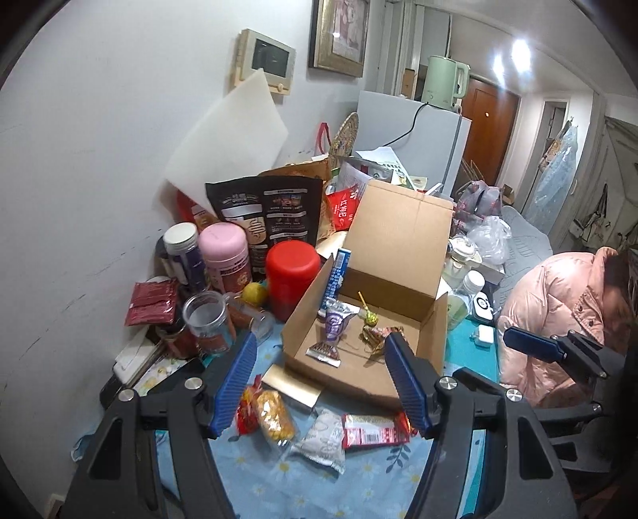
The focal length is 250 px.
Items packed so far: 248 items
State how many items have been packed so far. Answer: 248 items
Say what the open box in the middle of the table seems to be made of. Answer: Brown cardboard
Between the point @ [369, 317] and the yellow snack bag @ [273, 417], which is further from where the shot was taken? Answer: The point @ [369, 317], it's more distant.
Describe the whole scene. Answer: A cluttered table against a white wall holds an open box with a few packaged items inside, surrounded by jars, pouches and wrapped snacks. Black gripper arms with blue pads reach in from the bottom and right. A person in a puffy pink jacket is on the right, and a pale green kettle and a brown door are in the background.
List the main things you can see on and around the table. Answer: There is an open box, several wrapped snacks, jars and bottles, a black pouch, plastic bags and a blue patterned tablecloth.
